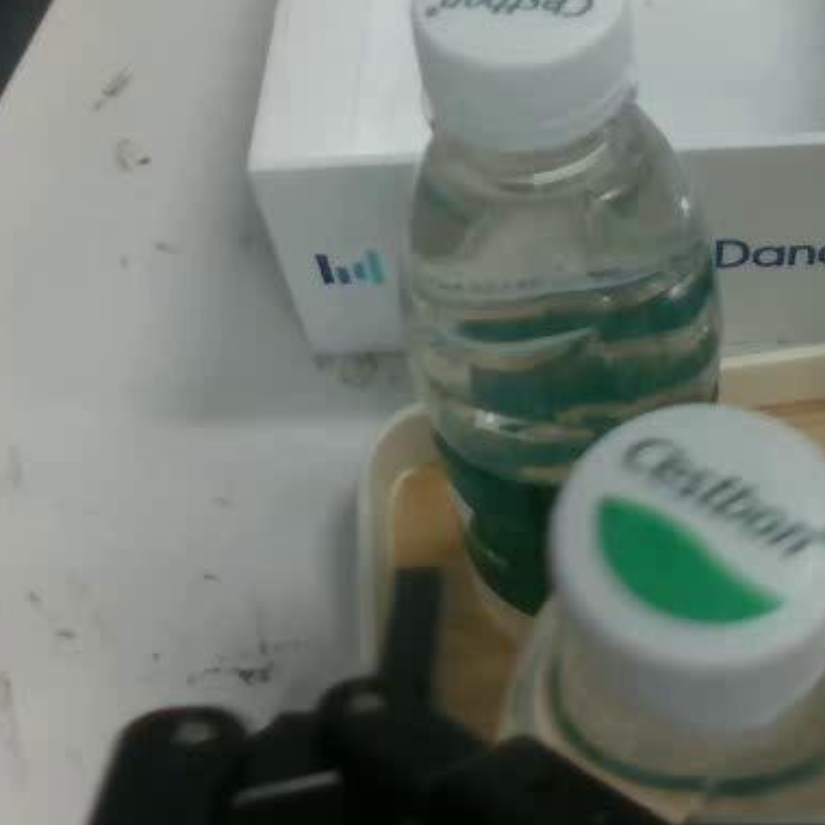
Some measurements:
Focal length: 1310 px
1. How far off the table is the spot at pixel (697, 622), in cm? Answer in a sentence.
Its height is 17.4 cm.
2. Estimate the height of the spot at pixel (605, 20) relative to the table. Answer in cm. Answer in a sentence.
Its height is 19.2 cm.
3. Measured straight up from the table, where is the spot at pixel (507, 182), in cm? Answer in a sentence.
Its height is 16.7 cm.
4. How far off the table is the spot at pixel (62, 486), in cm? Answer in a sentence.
It's 0.0 cm up.
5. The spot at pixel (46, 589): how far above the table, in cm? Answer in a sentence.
It's 0.0 cm up.
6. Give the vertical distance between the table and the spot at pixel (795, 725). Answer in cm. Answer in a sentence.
Its height is 15.6 cm.
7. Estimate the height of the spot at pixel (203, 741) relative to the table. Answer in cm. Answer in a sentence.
It's 20.0 cm up.
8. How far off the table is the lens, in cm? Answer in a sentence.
It's 31.5 cm up.
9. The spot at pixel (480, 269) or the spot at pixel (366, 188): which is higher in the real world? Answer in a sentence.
It's the spot at pixel (480, 269).
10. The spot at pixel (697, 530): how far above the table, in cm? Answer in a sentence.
Its height is 17.5 cm.
